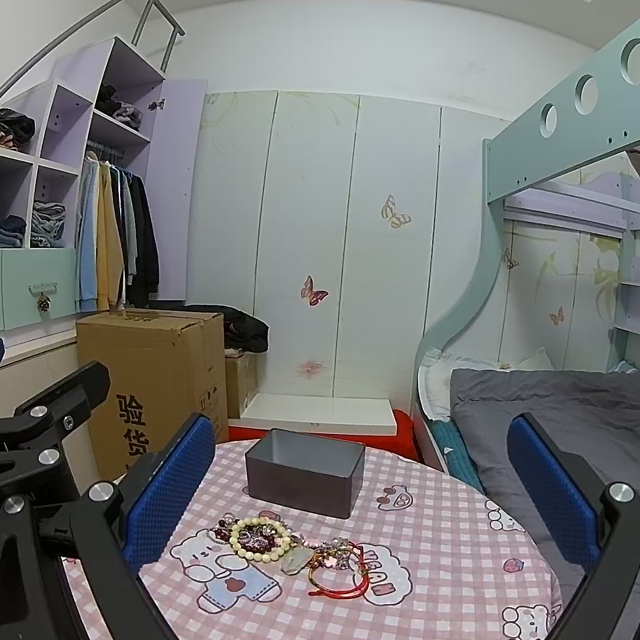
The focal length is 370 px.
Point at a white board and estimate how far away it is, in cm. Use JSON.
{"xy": [385, 285], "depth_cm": 161.7}
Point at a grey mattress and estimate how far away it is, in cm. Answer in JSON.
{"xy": [617, 420], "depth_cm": 104.9}
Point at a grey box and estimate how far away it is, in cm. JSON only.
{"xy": [300, 471], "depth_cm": 40.6}
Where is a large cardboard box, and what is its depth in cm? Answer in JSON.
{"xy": [241, 370], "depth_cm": 137.2}
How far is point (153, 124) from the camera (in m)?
1.39
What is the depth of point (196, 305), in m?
1.49
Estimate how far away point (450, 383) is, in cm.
146.3
